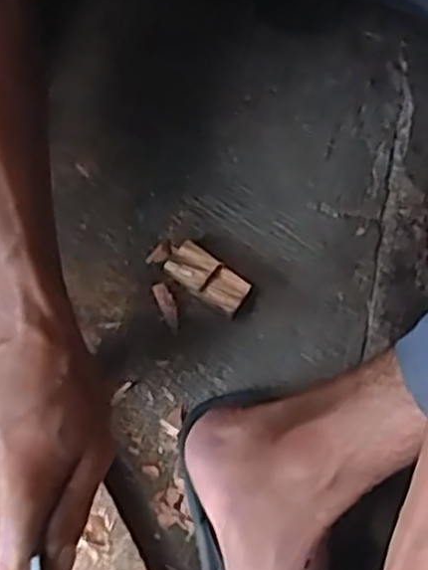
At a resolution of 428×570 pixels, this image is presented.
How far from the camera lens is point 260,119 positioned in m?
0.609

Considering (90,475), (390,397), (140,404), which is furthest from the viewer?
(140,404)

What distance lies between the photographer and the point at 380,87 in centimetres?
61.6

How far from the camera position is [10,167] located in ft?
1.242

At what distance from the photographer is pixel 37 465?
350mm

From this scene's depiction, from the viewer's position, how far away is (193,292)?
56.0 cm

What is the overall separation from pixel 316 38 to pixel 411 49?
8.2 cm

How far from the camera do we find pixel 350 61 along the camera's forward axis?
61.9 centimetres

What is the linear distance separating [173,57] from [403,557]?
439 mm

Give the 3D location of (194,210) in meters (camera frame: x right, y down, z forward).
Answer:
(-0.016, -0.059, 0.585)

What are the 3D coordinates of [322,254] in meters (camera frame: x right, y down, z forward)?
(0.086, -0.024, 0.579)

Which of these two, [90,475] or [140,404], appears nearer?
[90,475]

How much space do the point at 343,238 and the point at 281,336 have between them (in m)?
0.096

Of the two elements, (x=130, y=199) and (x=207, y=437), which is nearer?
(x=207, y=437)

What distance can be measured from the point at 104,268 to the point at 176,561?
225 millimetres

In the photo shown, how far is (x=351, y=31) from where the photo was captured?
0.623 m

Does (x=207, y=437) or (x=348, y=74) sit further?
(x=348, y=74)

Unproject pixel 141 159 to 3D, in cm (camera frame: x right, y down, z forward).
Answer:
(-5.8, -10.1, 59.5)

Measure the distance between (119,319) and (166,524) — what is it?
6.14 inches

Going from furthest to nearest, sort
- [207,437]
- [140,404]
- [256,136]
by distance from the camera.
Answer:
1. [256,136]
2. [140,404]
3. [207,437]

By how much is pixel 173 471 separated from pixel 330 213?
236mm

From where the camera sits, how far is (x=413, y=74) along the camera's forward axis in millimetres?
618

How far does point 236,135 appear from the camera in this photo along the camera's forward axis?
1.987 ft
